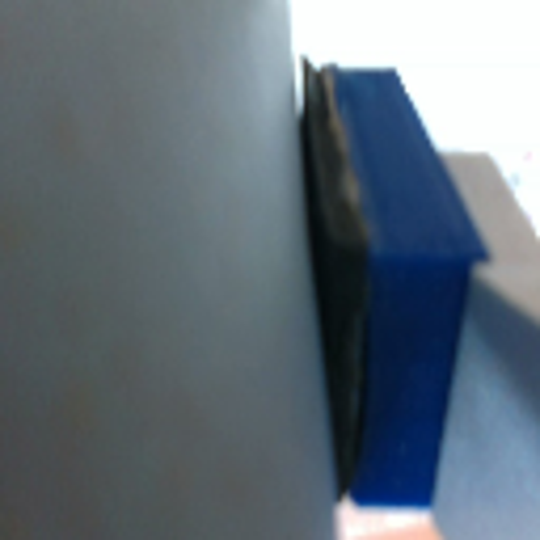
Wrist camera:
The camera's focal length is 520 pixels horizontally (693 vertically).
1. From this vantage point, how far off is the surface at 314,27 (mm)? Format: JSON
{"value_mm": 599}
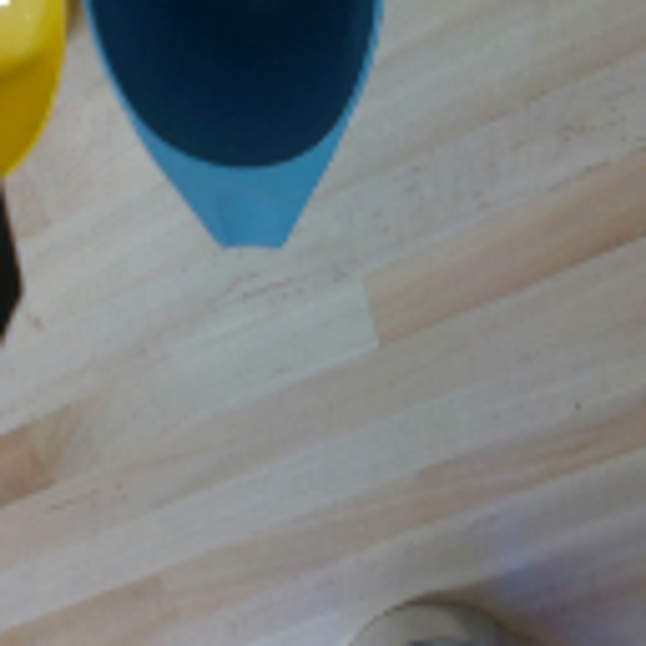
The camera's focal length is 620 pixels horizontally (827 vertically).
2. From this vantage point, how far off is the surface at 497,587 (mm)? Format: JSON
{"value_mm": 396}
